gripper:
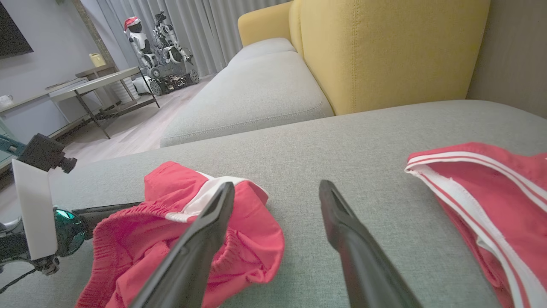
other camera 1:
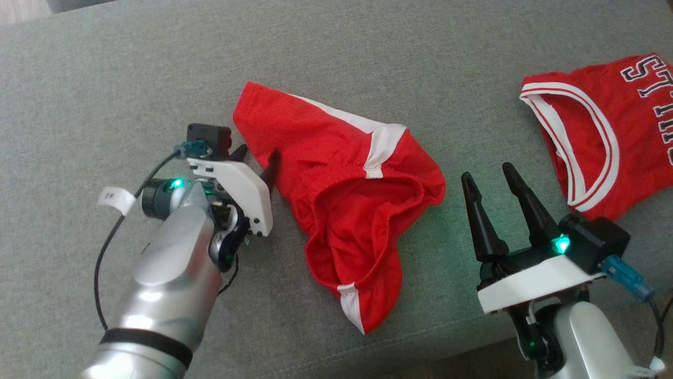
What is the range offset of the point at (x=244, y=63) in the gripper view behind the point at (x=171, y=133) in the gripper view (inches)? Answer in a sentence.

With the point at (x=171, y=133) in the gripper view set to zero depth, the point at (x=244, y=63) in the gripper view sits at 23.6 inches.

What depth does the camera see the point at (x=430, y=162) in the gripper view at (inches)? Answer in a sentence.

The camera is separated from the point at (x=430, y=162) in the gripper view by 7.7 inches.

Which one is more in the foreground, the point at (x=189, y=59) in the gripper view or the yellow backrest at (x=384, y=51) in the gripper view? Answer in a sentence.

The nearer to the camera, of the point at (x=189, y=59) in the gripper view and the yellow backrest at (x=384, y=51) in the gripper view, is the yellow backrest at (x=384, y=51) in the gripper view.

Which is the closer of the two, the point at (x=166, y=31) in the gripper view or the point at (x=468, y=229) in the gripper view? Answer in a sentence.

Of the point at (x=166, y=31) in the gripper view and the point at (x=468, y=229) in the gripper view, the one in front from the camera's view is the point at (x=468, y=229) in the gripper view.

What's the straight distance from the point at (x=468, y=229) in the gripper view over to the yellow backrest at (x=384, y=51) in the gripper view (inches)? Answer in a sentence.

The point at (x=468, y=229) in the gripper view and the yellow backrest at (x=384, y=51) in the gripper view sit about 16.3 inches from each other.

